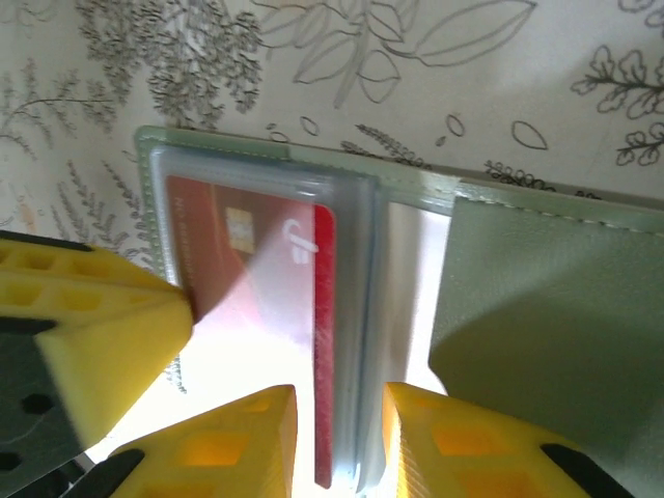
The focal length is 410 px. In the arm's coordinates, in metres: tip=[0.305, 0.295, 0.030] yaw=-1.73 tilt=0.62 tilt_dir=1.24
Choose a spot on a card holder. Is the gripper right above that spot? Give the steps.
Card holder: pixel (454, 244)
Spot straight below the gripper: (355, 386)
Error right in the image ≈ 0.019 m
Error up in the image ≈ 0.039 m
Image right, in the arm's axes = (cos(yaw), sin(yaw)) = (cos(-1.73), sin(-1.73)) = (-0.159, -0.987)
Image up, in the arm's axes = (-sin(yaw), cos(yaw)) = (0.987, -0.159)
Move = error right × image right + error up × image up = 0.019 × (-0.159, -0.987) + 0.039 × (0.987, -0.159) = (0.035, -0.025) m
New position = tip + move = (0.305, 0.295) + (0.035, -0.025) = (0.340, 0.270) m
Length of the move = √(0.035² + (-0.025)²) = 0.043 m
Lined up (within 0.02 m)? 0.043 ≥ 0.02, so no
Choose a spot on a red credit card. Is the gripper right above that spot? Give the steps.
Red credit card: pixel (256, 253)
Spot straight below the gripper: (355, 386)
Error right in the image ≈ -0.026 m
Error up in the image ≈ 0.031 m
Image right, in the arm's axes = (cos(yaw), sin(yaw)) = (cos(-1.73), sin(-1.73)) = (-0.159, -0.987)
Image up, in the arm's axes = (-sin(yaw), cos(yaw)) = (0.987, -0.159)
Move = error right × image right + error up × image up = -0.026 × (-0.159, -0.987) + 0.031 × (0.987, -0.159) = (0.035, 0.021) m
New position = tip + move = (0.305, 0.295) + (0.035, 0.021) = (0.340, 0.316) m
Length of the move = √(0.035² + 0.021²) = 0.041 m
Lined up (within 0.02 m)? 0.041 ≥ 0.02, so no
